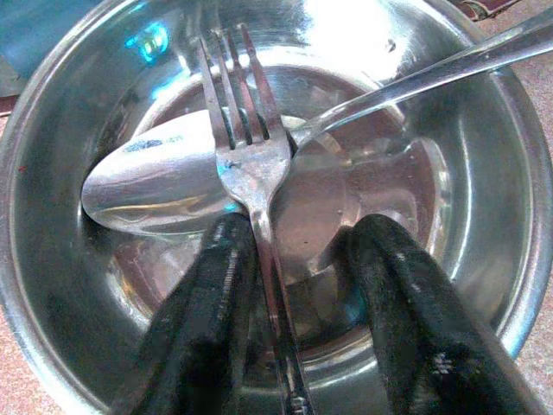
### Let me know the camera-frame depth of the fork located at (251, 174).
10.5 centimeters

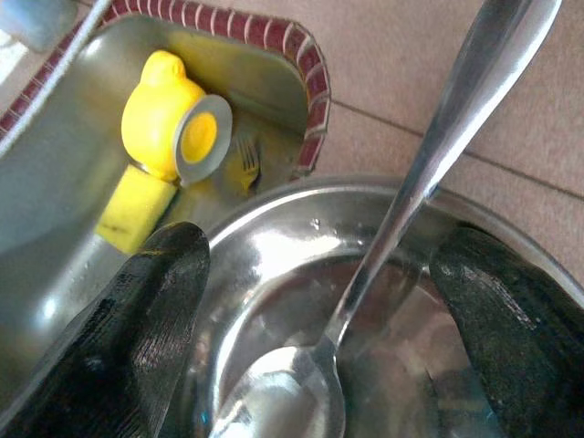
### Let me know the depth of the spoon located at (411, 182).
10.8 centimeters

